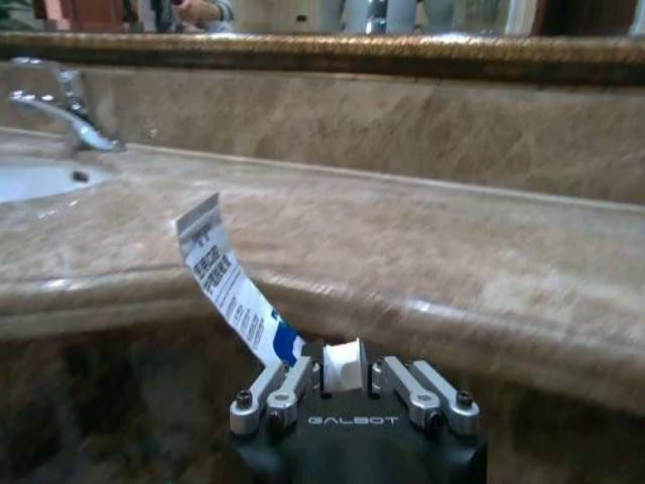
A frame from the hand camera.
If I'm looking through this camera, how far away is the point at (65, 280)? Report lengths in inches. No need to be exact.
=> 10
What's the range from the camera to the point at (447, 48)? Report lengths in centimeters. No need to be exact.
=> 52
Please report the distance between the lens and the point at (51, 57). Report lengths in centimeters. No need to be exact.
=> 76
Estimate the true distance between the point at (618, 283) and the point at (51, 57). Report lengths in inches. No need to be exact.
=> 42
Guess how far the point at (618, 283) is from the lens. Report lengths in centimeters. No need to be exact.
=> 29
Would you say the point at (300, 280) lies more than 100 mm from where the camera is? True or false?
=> true
